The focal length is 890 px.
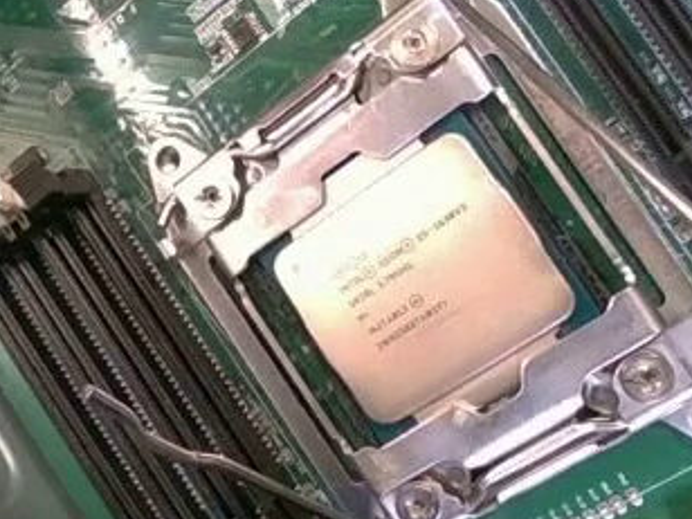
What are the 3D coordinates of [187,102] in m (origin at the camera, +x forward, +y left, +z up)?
(0.174, 0.031, 0.031)

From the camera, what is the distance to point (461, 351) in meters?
0.159

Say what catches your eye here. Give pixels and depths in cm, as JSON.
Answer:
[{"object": "socket", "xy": [551, 425], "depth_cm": 15.8}, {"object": "thin lever", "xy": [203, 457], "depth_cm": 17.7}]

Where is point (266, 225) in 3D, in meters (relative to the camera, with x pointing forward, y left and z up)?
(0.165, 0.015, 0.006)

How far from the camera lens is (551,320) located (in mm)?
156

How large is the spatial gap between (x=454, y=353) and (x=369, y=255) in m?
0.023

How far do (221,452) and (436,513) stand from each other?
0.045m

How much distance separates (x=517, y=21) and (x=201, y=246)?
70 mm

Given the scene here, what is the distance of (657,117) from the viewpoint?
0.153m

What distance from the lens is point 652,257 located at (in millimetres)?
157

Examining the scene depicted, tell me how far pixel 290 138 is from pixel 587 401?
7.0 centimetres

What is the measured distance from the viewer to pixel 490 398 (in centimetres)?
16.0

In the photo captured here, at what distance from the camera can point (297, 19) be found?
0.168 meters

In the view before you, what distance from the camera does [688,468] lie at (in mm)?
160

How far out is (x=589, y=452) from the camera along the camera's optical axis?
0.521ft

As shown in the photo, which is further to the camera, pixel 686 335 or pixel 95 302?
pixel 95 302

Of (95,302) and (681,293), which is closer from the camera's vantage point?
(681,293)
